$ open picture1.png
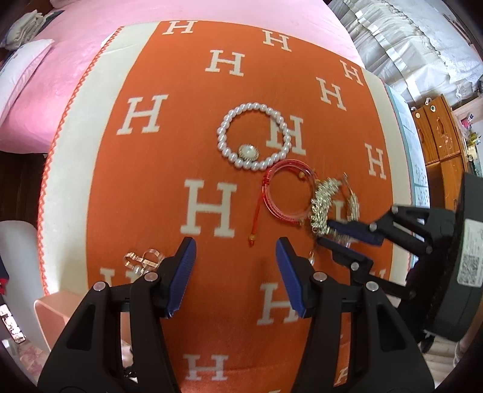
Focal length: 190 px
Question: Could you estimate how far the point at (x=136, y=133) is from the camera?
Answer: approximately 6.8 inches

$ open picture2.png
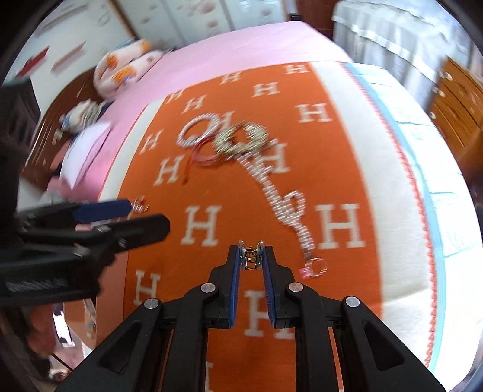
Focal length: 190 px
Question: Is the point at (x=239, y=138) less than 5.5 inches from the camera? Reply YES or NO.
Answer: NO

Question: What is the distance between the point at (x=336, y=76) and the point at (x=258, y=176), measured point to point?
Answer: approximately 14.1 inches

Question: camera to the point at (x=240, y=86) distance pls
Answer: approximately 14.6 inches

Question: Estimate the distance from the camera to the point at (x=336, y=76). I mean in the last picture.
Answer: approximately 13.1 inches

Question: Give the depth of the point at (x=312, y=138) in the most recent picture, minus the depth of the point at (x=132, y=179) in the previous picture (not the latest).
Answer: 3.6 inches

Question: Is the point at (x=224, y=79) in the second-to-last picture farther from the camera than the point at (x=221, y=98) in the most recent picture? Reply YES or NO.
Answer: NO

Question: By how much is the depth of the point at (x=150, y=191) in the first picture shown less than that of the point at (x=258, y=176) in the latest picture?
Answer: 3.1 inches

